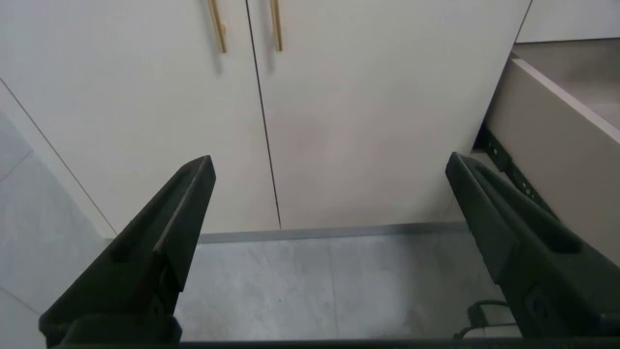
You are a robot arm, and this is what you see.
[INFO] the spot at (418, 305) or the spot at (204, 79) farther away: The spot at (418, 305)
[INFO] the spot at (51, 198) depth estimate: 59.4 centimetres
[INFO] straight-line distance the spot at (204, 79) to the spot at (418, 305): 66.0 centimetres
